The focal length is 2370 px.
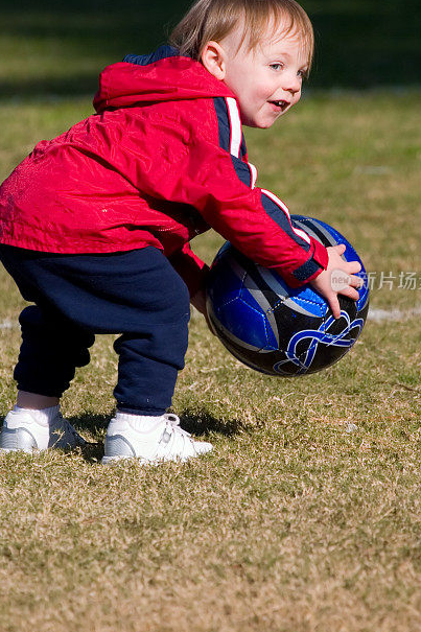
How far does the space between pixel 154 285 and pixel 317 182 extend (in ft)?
26.9

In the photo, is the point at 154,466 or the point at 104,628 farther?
the point at 154,466

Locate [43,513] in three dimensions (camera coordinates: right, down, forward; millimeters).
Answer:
(-453, 535, 6448)

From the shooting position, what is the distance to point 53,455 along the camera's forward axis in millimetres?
7294

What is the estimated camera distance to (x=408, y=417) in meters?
7.91

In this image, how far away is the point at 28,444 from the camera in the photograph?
735cm

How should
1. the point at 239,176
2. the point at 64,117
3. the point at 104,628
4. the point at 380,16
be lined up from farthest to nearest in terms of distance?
1. the point at 380,16
2. the point at 64,117
3. the point at 239,176
4. the point at 104,628

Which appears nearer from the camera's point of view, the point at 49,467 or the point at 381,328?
the point at 49,467

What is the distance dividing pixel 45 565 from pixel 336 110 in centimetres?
1369

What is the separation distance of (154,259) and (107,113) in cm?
47

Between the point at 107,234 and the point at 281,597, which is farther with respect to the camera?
the point at 107,234

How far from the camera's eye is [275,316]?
726cm

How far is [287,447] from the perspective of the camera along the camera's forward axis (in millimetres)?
7436

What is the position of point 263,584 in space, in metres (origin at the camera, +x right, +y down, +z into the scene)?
(0.13, 0.64, 5.63)

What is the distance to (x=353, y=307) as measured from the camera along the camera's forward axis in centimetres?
744

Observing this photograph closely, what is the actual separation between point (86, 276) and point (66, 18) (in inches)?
927

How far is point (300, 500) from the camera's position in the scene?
654 centimetres

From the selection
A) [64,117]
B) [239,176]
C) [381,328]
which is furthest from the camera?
[64,117]

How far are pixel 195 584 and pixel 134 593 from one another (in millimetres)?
164

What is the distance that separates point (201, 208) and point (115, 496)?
2.79ft

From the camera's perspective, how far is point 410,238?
12.6 metres

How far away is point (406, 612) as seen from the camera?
17.5ft

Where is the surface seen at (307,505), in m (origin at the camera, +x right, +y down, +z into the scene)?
(0.27, 0.52, 6.48)
